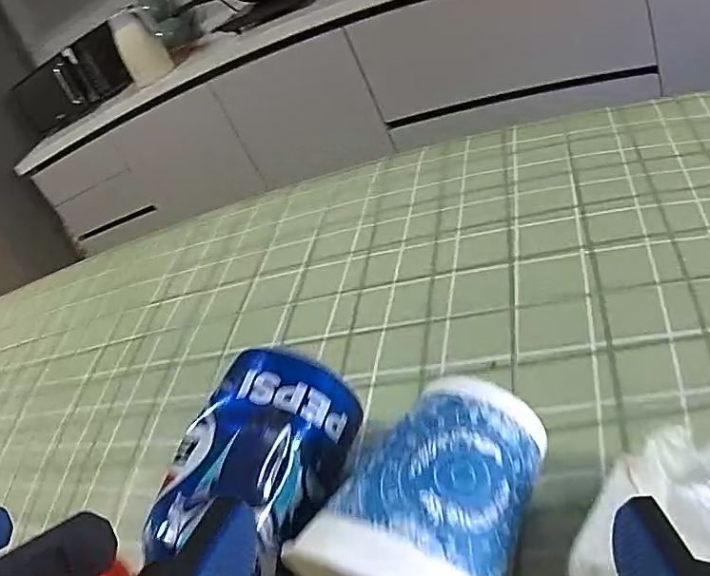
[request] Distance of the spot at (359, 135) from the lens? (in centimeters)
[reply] 163.7 centimeters
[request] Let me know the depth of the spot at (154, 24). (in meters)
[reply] 1.592 meters
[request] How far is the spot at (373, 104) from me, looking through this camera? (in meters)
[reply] 1.558 meters
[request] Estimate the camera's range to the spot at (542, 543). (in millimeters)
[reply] 192 millimeters
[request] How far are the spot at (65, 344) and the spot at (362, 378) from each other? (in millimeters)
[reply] 324 millimeters
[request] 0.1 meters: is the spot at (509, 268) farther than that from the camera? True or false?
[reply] true
